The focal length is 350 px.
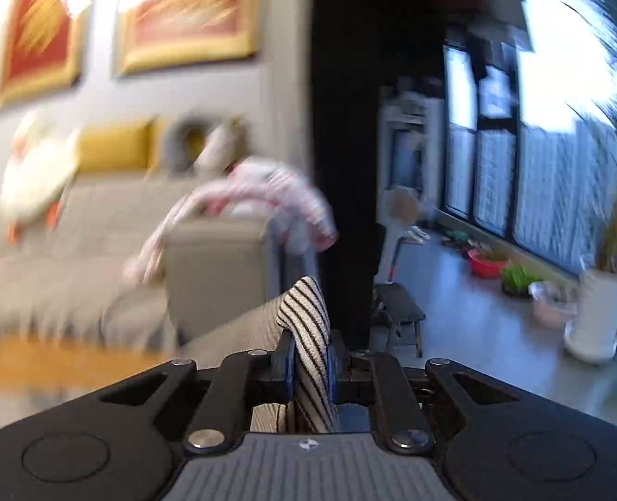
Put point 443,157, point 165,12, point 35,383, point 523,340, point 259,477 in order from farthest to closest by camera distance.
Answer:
point 443,157
point 523,340
point 165,12
point 35,383
point 259,477

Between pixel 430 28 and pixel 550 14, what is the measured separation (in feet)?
2.532

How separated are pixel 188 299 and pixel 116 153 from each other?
0.973m

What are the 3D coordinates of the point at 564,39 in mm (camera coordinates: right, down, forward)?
(1429, -1193, 1261)

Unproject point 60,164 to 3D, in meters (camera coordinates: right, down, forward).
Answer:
(-1.145, -0.403, 1.266)

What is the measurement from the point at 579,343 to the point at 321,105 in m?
1.458

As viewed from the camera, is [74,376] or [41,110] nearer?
[74,376]

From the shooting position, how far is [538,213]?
2.063 meters

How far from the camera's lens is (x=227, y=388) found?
2.89 inches

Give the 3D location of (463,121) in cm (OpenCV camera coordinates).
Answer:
(147.9, -123.7, 292.4)

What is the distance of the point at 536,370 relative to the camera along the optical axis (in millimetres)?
1163

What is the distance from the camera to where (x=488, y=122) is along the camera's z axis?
2516 millimetres

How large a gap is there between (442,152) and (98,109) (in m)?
3.214

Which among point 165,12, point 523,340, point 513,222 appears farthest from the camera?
point 513,222

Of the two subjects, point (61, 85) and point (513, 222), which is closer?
point (61, 85)

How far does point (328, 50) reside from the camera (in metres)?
0.966

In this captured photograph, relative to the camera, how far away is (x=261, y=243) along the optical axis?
0.688 meters

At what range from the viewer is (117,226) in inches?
49.03

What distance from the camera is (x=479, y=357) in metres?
1.307

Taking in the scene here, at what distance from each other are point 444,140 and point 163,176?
302.4 cm

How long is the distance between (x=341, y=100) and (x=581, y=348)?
56.53 inches

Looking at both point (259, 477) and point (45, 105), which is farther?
point (45, 105)

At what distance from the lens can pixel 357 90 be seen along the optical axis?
105.2 cm
